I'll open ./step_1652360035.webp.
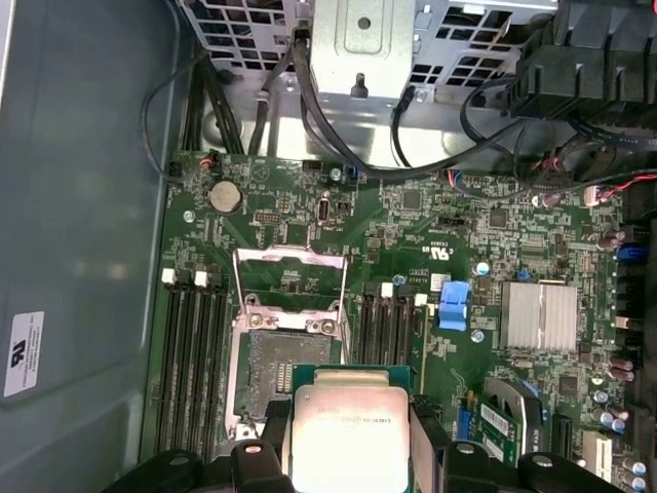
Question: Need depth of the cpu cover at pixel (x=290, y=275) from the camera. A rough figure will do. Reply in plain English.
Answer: About 266 millimeters from the camera.

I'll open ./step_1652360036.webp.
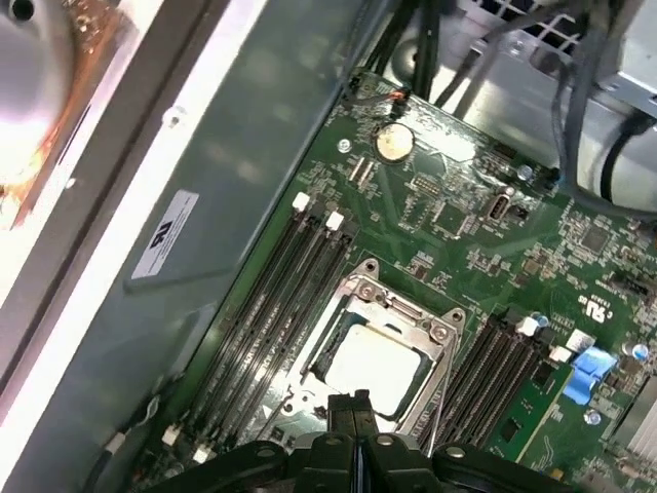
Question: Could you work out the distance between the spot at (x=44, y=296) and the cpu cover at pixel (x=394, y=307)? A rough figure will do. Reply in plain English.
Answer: Around 171 millimeters.

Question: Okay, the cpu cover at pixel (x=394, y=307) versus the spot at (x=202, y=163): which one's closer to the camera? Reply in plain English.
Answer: The spot at (x=202, y=163), it seems.

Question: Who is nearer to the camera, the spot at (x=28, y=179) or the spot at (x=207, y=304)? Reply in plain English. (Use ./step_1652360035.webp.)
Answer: The spot at (x=28, y=179) is closer to the camera.

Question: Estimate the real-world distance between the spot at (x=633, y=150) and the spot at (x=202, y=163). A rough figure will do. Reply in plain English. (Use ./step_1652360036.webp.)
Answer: About 244 millimeters, straight-line.

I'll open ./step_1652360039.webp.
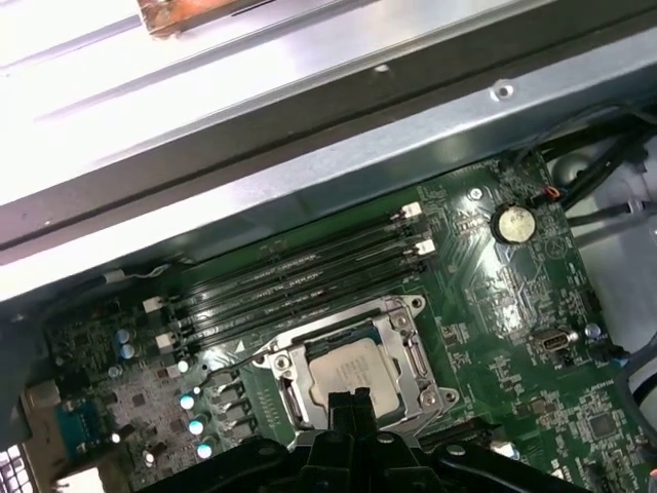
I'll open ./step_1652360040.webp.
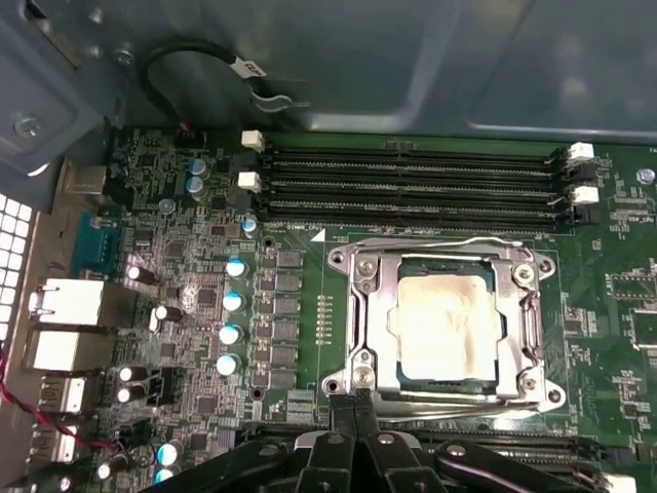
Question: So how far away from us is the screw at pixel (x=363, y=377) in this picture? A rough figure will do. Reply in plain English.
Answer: 169 millimeters.

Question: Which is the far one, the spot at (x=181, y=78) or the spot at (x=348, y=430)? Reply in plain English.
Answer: The spot at (x=181, y=78) sits farther back.

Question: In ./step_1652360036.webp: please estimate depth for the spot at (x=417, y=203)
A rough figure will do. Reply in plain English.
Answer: I'd estimate 228 millimeters.

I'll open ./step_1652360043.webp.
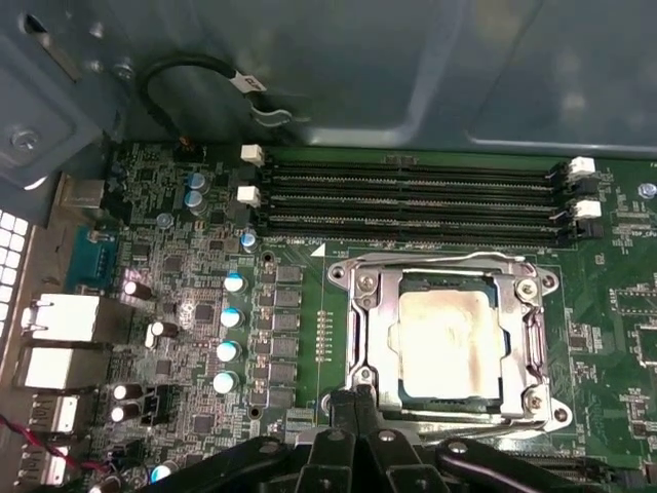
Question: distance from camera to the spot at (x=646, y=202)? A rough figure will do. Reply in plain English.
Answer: It's 191 millimeters away.

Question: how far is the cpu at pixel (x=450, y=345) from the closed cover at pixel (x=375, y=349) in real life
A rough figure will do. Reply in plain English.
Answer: ~31 millimeters

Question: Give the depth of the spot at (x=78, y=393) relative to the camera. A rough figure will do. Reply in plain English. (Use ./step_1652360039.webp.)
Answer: It's about 232 millimeters away.

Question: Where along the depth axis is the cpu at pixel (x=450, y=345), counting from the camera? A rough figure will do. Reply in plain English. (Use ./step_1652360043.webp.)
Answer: Its depth is about 166 millimeters.

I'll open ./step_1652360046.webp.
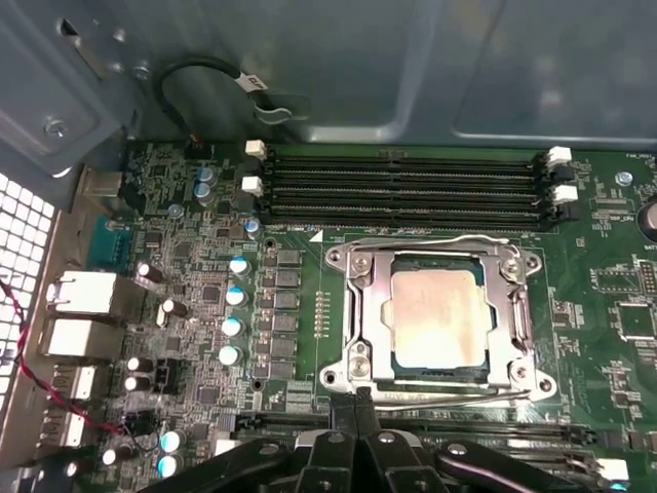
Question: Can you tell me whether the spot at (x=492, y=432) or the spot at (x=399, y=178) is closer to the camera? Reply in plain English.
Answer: The spot at (x=492, y=432), by the look of it.

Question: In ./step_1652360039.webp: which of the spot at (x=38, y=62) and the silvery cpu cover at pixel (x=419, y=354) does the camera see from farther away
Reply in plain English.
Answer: Farther: the spot at (x=38, y=62)

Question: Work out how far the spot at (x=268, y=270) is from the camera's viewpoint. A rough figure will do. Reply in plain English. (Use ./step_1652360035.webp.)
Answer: 266 millimeters.

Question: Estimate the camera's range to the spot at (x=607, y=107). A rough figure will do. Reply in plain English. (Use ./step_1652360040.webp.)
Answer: It's about 172 millimeters away.

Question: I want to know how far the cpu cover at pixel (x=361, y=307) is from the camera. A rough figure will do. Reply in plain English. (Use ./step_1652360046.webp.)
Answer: Looks like 184 millimeters.

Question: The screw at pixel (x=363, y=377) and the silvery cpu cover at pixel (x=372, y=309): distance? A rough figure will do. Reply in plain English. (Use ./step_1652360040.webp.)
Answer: It's about 28 millimeters.

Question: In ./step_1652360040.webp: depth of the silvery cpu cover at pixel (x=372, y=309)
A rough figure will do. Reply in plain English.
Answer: That's 174 millimeters.

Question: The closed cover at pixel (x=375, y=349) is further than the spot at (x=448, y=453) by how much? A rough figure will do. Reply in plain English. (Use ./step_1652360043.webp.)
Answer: Looks like 65 millimeters.

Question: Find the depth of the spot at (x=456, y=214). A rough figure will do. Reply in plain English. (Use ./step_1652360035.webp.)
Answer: Depth: 269 millimeters.

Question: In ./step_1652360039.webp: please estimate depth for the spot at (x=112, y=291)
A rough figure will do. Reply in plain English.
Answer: It's 224 millimeters away.

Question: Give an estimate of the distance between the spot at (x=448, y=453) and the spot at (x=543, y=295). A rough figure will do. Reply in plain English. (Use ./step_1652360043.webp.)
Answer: About 105 millimeters apart.

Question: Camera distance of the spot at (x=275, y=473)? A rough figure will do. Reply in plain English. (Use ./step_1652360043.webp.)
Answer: Around 100 millimeters.

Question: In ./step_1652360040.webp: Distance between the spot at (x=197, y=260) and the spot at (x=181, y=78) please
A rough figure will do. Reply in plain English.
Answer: approx 77 millimeters

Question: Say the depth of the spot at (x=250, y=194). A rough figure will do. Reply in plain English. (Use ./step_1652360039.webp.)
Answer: The spot at (x=250, y=194) sits about 83 millimeters away.

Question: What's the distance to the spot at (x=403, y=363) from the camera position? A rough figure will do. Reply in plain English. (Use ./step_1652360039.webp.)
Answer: Depth: 222 millimeters.

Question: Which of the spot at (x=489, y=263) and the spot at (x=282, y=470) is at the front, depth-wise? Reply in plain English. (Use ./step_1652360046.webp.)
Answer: The spot at (x=282, y=470), by the look of it.

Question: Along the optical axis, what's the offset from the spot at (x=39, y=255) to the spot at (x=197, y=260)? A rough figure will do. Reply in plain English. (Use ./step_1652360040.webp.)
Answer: 31 millimeters.

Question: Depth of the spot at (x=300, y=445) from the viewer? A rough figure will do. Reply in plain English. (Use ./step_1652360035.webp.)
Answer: It's about 148 millimeters away.

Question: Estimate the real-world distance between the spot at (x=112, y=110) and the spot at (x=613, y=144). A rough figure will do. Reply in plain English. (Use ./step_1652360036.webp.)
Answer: Best guess: 257 millimeters.

